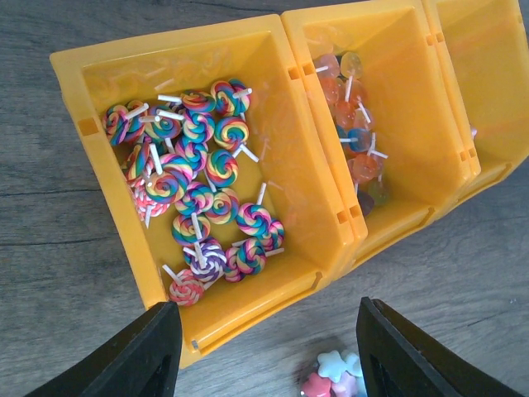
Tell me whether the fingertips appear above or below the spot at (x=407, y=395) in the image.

above

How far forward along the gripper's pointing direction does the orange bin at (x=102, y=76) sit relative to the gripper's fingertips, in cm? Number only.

9.5

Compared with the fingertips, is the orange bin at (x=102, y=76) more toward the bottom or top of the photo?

top

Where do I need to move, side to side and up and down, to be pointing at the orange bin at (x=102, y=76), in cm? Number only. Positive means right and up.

[-8.1, +6.1]

